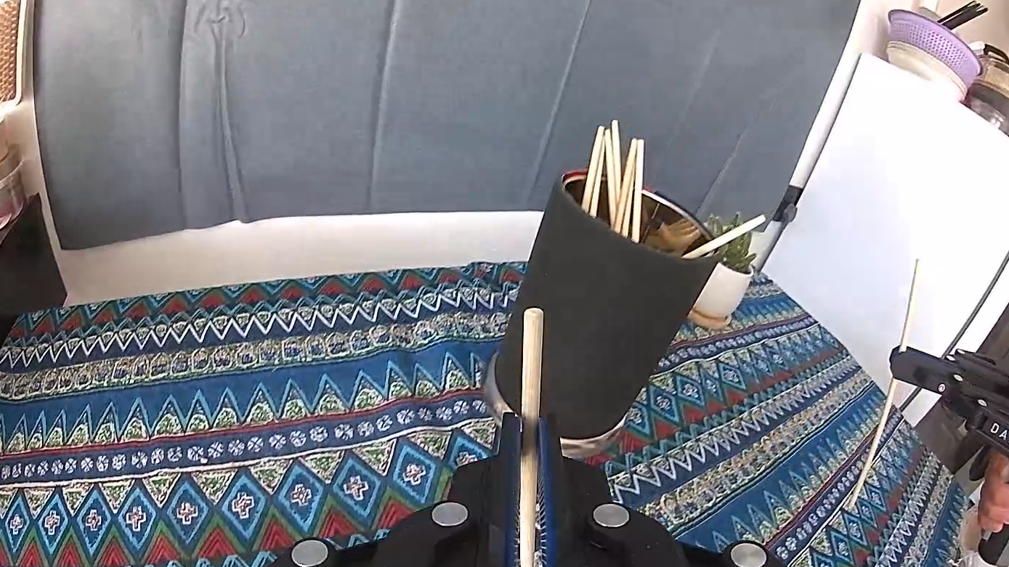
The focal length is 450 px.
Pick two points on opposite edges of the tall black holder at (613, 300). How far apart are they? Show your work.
Actual span: about 9.7 cm
Opposite edges: (523, 281), (657, 364)
Span in the image = sqrt((657 - 523)^2 + (364 - 281)^2) = 158 px
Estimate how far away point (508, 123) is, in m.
0.46
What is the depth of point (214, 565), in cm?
16.9
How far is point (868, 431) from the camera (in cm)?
41.9
